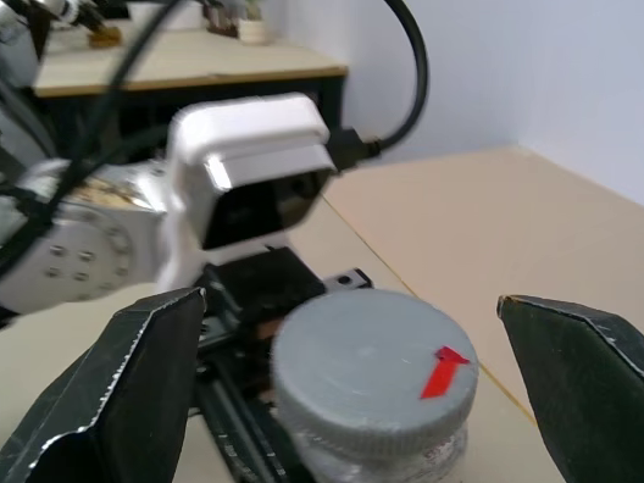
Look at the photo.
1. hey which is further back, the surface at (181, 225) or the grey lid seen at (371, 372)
the surface at (181, 225)
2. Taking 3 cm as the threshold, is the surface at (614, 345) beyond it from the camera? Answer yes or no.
yes
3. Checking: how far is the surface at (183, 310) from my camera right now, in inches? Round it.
3 in
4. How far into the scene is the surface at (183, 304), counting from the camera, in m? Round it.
0.09 m
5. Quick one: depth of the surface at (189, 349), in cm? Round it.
9 cm
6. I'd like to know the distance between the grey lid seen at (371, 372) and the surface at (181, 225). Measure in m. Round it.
0.10 m
